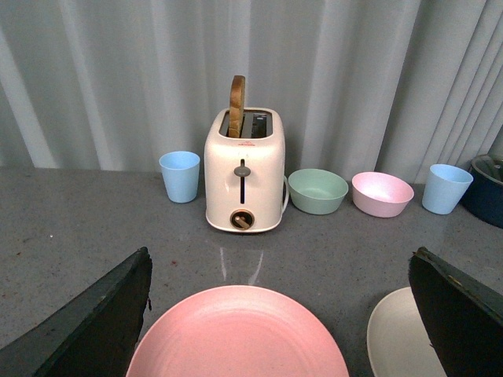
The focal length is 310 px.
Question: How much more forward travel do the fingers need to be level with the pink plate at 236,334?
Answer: roughly 0.175 meters

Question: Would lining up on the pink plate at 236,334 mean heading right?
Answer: no

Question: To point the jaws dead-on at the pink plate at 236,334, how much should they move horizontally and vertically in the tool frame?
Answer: left 0.026 meters, down 0.281 meters

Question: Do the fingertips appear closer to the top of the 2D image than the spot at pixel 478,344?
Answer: yes

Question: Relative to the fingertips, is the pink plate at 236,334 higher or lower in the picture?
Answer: lower

